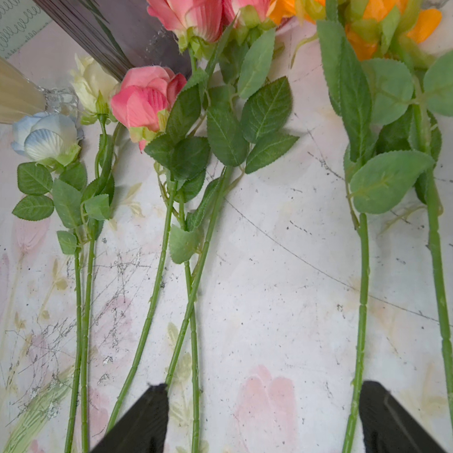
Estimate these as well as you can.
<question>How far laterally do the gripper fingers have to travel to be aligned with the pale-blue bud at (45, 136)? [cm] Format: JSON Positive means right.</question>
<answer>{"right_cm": -27.5}</answer>
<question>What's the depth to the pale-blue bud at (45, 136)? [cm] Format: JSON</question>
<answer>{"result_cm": 34.7}</answer>
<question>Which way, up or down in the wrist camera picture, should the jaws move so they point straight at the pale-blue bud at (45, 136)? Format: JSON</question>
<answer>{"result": "up"}</answer>
